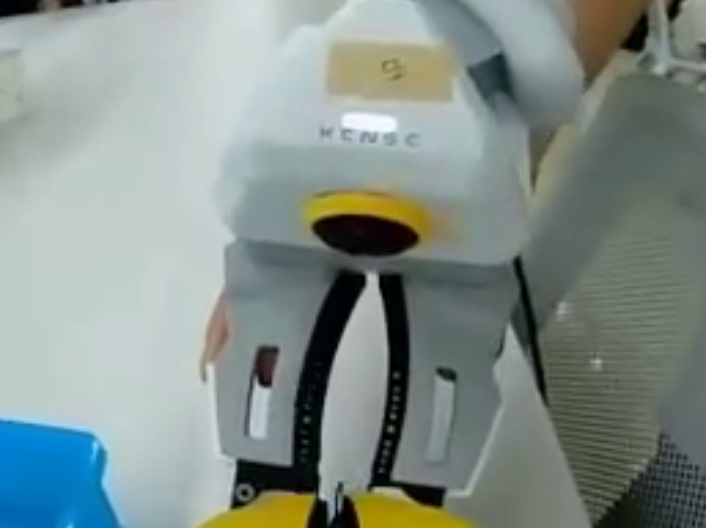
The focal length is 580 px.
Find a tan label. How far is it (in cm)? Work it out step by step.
Location: (416, 72)
Edge pixels: (327, 66), (451, 75)
Size in pixels = √((451 - 327)² + (75 - 66)²) = 124 px
Physical size ≈ 2.7 cm
Distance from the camera = focal length × physical size / size in pixels = 580 × 2.7 / 124 = 12.6 cm
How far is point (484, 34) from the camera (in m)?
0.131
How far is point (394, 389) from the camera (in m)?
0.161
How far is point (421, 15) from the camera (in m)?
0.132
